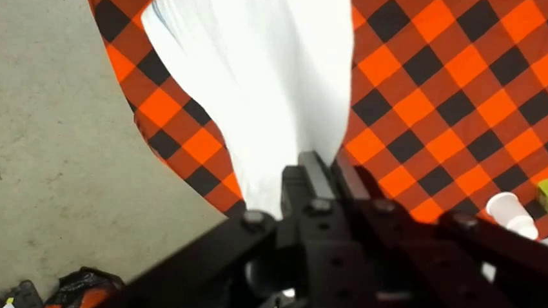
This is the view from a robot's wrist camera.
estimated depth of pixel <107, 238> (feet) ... 5
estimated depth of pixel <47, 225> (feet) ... 5
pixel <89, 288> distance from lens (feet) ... 6
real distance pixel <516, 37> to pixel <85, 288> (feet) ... 5
